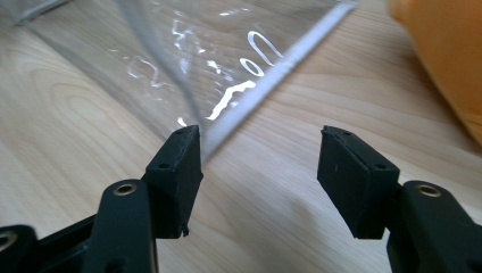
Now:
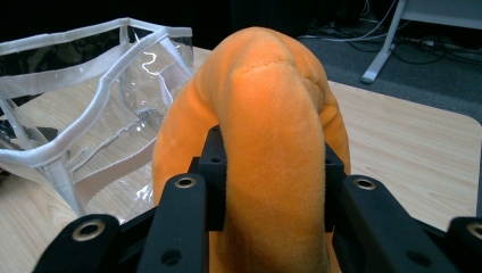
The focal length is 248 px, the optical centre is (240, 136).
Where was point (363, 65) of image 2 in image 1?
out of view
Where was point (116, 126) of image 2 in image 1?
out of view
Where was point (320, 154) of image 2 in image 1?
moved
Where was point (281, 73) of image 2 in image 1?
out of view
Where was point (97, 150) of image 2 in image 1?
out of view
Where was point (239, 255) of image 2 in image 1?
moved
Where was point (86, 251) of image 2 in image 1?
on the gripper
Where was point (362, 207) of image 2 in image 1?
on the gripper
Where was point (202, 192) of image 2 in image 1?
on the gripper
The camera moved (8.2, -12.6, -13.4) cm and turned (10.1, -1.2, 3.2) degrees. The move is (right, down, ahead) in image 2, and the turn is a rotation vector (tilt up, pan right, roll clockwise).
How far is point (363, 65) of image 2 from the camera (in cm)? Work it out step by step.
Match in image 1: out of view, so can't triangulate
Depth by eye ~ 158.9 cm
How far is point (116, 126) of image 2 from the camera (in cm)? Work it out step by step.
Match in image 1: out of view, so can't triangulate
Depth by eye ~ 44.8 cm
